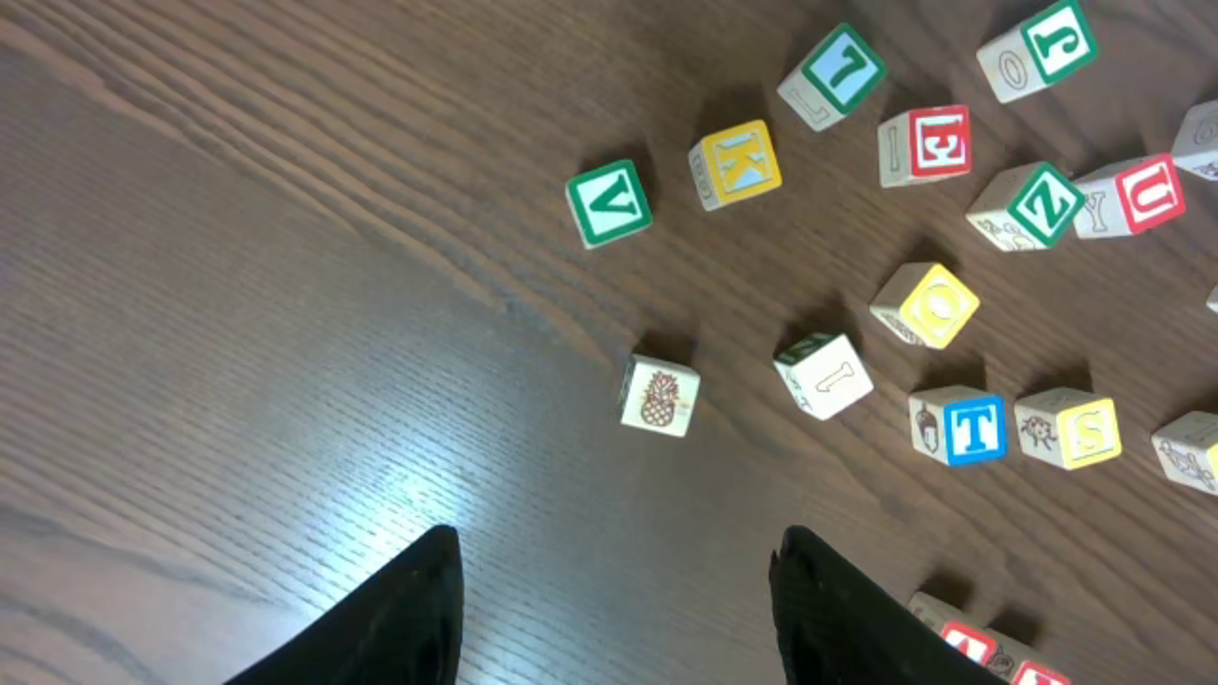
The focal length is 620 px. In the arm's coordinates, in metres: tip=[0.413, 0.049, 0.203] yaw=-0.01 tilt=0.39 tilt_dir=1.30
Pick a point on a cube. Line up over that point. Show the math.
Cube: pixel (823, 371)
Where the gripper would land: (565, 379)
Gap right in the picture ≈ 0.117 m
Gap up in the picture ≈ 0.007 m
Picture right, in the arm's axes = (cos(yaw), sin(yaw)) = (cos(-0.01), sin(-0.01)) = (1.000, -0.010)
Picture up, in the arm's axes = (-sin(yaw), cos(yaw)) = (0.010, 1.000)
Move = gap right × picture right + gap up × picture up = 0.117 × (1.000, -0.010) + 0.007 × (0.010, 1.000) = (0.117, 0.006) m
Target = tip + move = (0.413, 0.049) + (0.117, 0.006) = (0.530, 0.055) m
Distance to move = √(0.117² + 0.006²) = 0.117 m
Lined up to begin with (within 0.02 m)? 0.117 ≥ 0.02, so no
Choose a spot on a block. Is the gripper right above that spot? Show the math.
Block: pixel (834, 78)
Where the gripper would land: (565, 379)
Gap right in the picture ≈ 0.117 m
Gap up in the picture ≈ 0.137 m
Picture right, in the arm's axes = (cos(yaw), sin(yaw)) = (cos(-0.01), sin(-0.01)) = (1.000, -0.010)
Picture up, in the arm's axes = (-sin(yaw), cos(yaw)) = (0.010, 1.000)
Move = gap right × picture right + gap up × picture up = 0.117 × (1.000, -0.010) + 0.137 × (0.010, 1.000) = (0.118, 0.136) m
Target = tip + move = (0.413, 0.049) + (0.118, 0.136) = (0.531, 0.185) m
Distance to move = √(0.118² + 0.136²) = 0.180 m
Lined up (within 0.02 m)? 0.180 ≥ 0.02, so no
